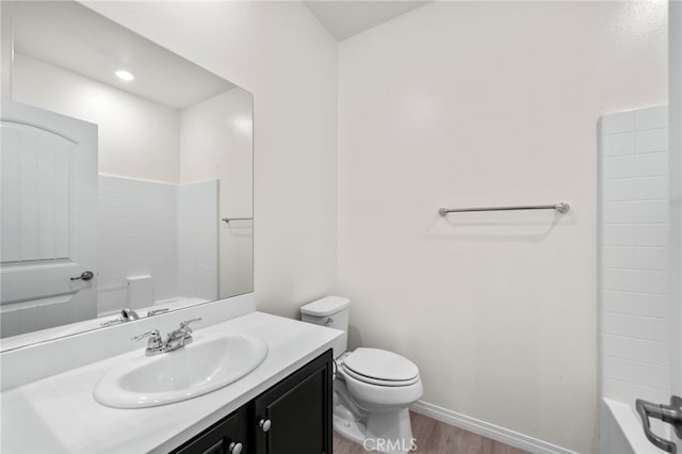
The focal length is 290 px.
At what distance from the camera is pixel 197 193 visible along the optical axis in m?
1.22

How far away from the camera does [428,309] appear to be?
5.76ft

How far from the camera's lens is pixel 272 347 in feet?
3.29

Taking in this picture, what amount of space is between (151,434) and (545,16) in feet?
7.28

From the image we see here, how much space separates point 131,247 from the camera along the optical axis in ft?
3.37

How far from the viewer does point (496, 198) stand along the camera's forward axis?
1571 mm

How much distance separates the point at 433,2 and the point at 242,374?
2.18m

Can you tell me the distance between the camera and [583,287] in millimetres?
1368

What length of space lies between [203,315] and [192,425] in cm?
63

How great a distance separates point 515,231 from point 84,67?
1906mm

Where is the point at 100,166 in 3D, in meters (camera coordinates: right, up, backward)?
(-0.78, 0.20, -0.93)

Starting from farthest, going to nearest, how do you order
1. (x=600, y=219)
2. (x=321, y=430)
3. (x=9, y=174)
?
(x=600, y=219)
(x=321, y=430)
(x=9, y=174)

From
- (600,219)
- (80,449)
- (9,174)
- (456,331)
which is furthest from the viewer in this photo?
(456,331)

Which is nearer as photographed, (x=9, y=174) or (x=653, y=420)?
(x=9, y=174)

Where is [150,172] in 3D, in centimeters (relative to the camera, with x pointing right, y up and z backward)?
(-71, 21, -108)

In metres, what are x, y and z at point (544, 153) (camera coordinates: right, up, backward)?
(1.03, 0.37, -1.46)

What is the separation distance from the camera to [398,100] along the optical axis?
6.12 ft

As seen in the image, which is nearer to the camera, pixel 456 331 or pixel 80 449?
pixel 80 449

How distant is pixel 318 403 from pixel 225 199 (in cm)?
93

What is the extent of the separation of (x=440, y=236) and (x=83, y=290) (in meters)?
1.63

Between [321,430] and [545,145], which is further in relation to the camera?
[545,145]

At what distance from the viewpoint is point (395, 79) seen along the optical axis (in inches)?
73.8

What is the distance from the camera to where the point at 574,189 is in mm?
1386
